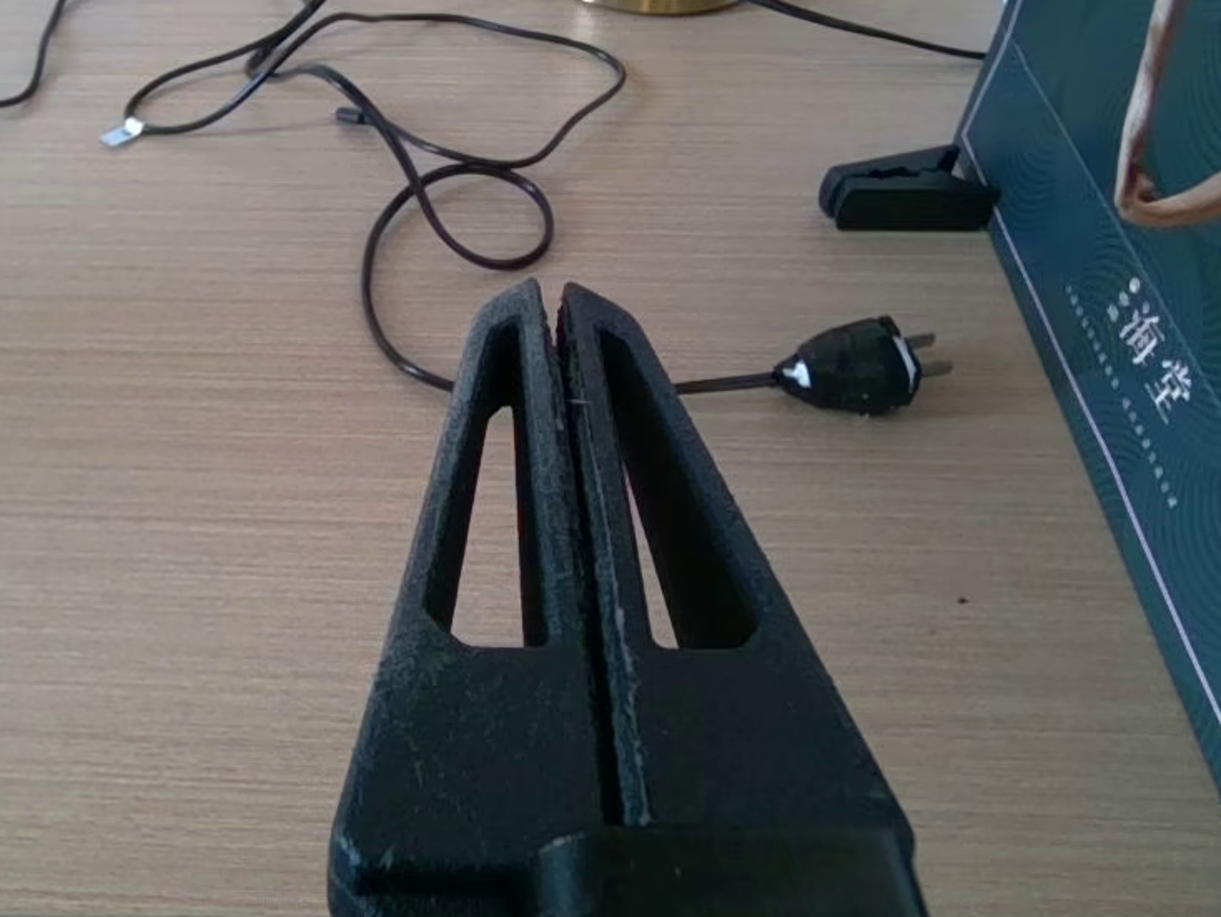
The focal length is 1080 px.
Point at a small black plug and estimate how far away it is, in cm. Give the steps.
Location: (852, 371)
Edges: (789, 394), (919, 351)
Size in the image = √((919 - 789)² + (394 - 351)²) = 137 px
Real size ≈ 4.3 cm
Distance = focal length × real size / size in the image = 1080 × 4.3 / 137 = 33.9 cm
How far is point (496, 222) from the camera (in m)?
0.415
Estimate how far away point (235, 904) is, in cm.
24.7
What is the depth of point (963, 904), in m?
0.248
